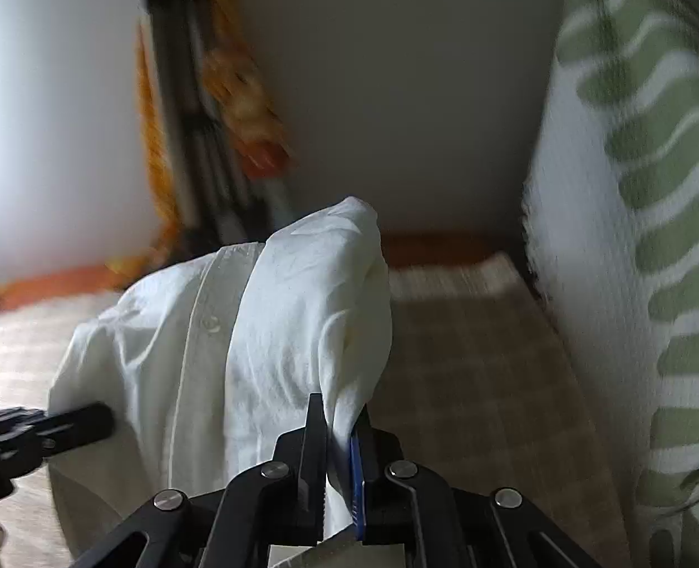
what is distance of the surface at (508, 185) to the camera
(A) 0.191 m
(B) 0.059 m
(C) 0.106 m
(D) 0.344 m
(D) 0.344 m

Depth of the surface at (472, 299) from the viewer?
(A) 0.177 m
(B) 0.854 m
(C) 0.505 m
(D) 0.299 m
(D) 0.299 m

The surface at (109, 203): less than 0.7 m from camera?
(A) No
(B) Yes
(B) Yes

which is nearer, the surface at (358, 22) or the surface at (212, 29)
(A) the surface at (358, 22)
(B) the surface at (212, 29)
(B) the surface at (212, 29)

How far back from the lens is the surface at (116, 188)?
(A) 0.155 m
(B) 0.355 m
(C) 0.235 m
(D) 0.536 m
(B) 0.355 m

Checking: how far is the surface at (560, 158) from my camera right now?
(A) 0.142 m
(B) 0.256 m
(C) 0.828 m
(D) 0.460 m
(B) 0.256 m

